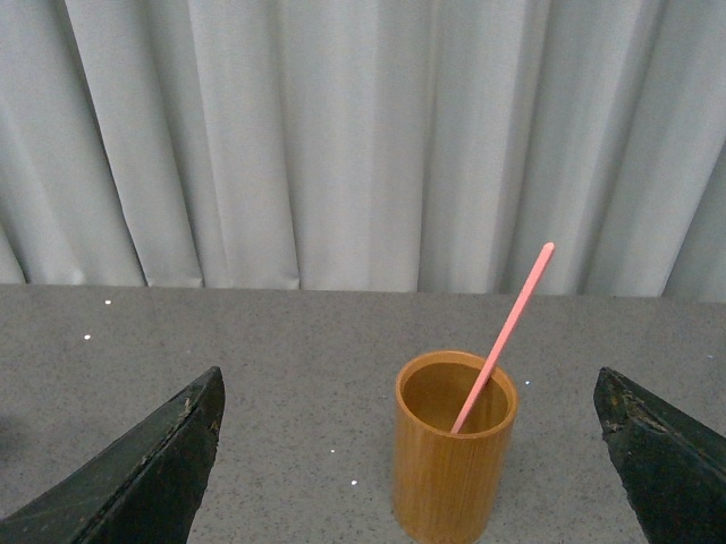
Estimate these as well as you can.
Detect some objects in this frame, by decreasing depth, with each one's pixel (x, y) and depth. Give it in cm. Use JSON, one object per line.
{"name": "gray curtain", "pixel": [386, 145], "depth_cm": 53.8}
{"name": "pink stick", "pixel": [543, 257], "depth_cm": 30.8}
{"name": "brown cup", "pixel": [445, 483], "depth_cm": 30.1}

